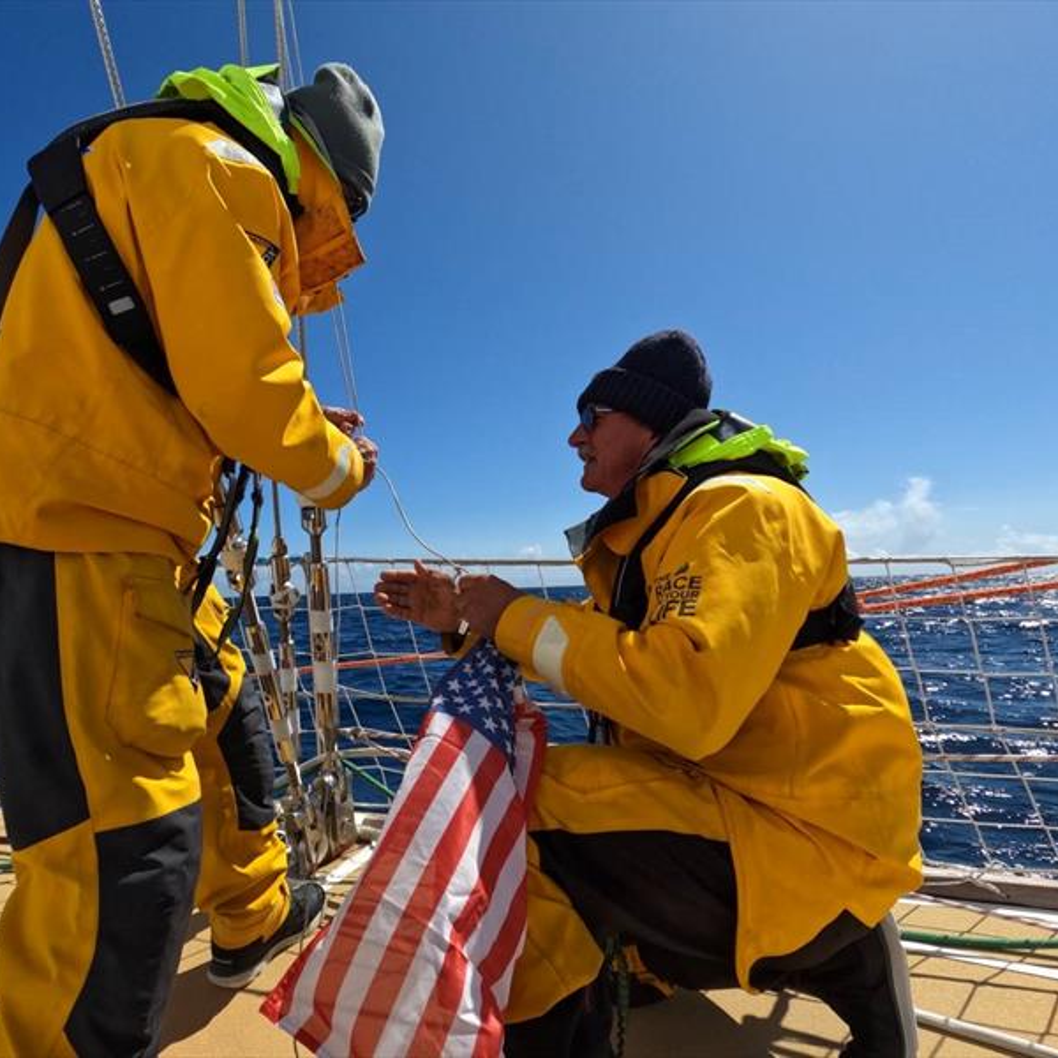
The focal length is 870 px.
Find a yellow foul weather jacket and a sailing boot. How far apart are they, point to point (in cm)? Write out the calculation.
Yellow foul weather jacket: pixel (736, 707), depth ≈ 111.4 cm
Sailing boot: pixel (268, 946), depth ≈ 179.7 cm
Gap across the image ≈ 94.8 cm
Depth gap = 179.7 - 111.4 = 68.3 cm
Distance = √(gap across the image² + depth gap²) = √(94.8² + 68.3²) = 116.8 cm
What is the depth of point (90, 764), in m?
1.12
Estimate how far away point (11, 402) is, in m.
1.16
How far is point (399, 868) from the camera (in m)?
1.05
